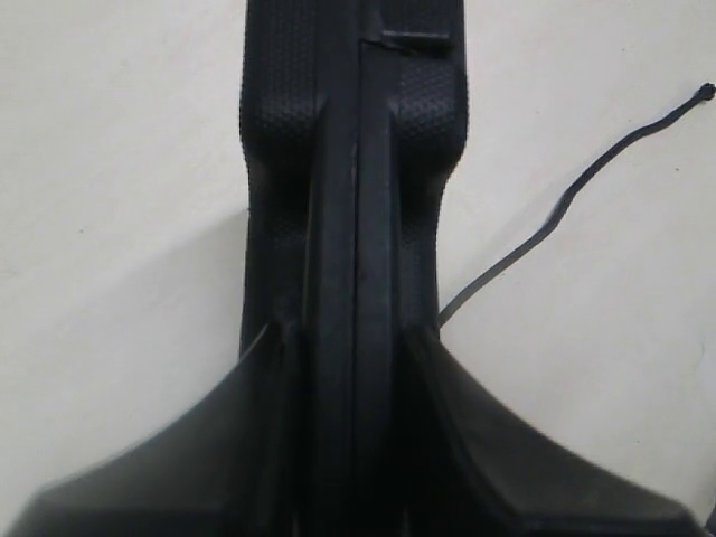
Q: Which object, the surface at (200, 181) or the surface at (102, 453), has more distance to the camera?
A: The surface at (200, 181).
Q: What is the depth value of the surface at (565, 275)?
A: 38.2 cm.
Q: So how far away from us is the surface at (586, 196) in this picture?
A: 40.7 cm.
